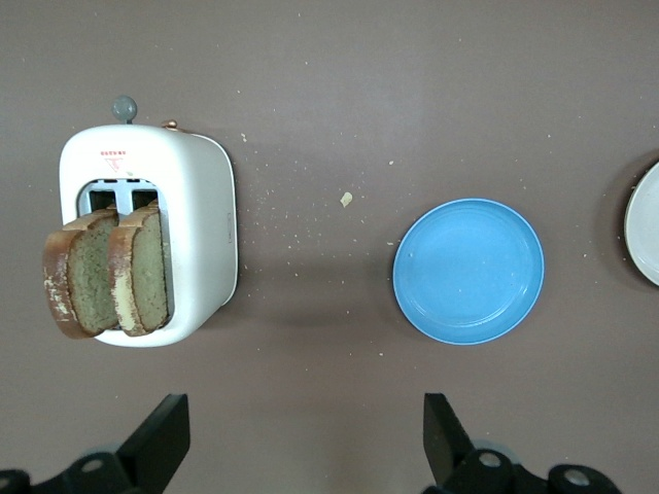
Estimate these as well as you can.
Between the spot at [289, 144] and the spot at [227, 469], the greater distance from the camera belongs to the spot at [227, 469].
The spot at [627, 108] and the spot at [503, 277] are 10.3 inches apart.
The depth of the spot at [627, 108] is 19.7 inches.
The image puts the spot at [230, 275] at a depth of 20.1 inches.
